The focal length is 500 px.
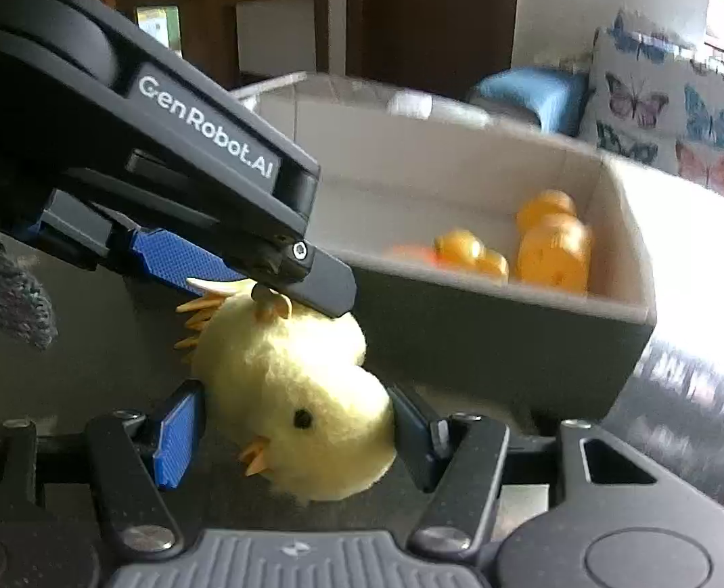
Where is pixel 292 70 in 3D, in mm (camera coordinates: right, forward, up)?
(-358, 2562, 1227)

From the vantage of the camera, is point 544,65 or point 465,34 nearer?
point 544,65

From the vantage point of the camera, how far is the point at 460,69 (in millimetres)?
2183

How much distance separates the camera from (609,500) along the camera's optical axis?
65mm

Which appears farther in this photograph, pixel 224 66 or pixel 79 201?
pixel 224 66

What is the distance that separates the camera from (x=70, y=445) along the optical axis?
0.080 metres

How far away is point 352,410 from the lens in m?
0.123

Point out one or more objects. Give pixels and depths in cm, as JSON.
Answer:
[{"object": "plush chick", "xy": [296, 405], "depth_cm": 12.2}]

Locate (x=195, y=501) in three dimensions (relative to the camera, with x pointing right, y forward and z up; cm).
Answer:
(-6.7, 18.8, -8.7)

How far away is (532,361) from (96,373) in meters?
0.217

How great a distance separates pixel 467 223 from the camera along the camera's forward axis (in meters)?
0.366

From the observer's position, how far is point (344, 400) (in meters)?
0.123

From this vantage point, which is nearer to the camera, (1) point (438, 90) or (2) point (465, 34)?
(2) point (465, 34)

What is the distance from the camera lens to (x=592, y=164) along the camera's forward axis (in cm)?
33.2

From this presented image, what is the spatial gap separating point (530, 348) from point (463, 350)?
3.1 centimetres

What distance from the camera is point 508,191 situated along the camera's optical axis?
36.7cm

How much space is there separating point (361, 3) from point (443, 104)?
191.9cm

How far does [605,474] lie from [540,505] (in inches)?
5.37
